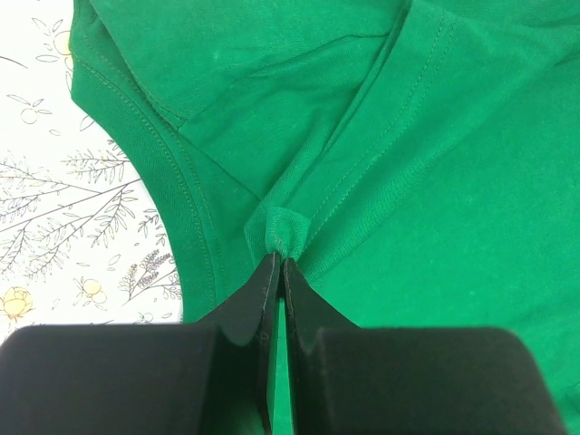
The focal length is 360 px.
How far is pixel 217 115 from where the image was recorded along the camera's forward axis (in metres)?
0.18

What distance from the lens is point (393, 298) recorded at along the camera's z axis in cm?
21.4

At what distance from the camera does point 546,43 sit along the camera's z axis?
0.18m

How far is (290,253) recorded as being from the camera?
0.16 meters

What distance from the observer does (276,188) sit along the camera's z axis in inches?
7.46

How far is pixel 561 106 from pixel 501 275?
3.96 inches

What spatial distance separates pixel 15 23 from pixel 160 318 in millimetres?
170

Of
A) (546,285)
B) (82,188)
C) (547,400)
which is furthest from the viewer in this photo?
(546,285)

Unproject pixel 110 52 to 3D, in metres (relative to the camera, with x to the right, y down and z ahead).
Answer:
(-0.084, -0.082, 0.172)

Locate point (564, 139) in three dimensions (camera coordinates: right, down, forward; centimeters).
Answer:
(15.9, -4.6, 19.9)

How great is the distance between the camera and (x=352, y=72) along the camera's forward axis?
0.18 m

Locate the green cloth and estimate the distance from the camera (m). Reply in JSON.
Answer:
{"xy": [283, 231], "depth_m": 0.157}

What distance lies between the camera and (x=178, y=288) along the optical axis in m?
0.21

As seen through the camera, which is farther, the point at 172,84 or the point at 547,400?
the point at 172,84

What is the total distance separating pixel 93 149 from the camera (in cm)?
18.7

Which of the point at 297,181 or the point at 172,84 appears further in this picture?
the point at 297,181

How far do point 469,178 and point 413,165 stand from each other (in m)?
0.04

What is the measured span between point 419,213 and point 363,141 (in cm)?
5.5
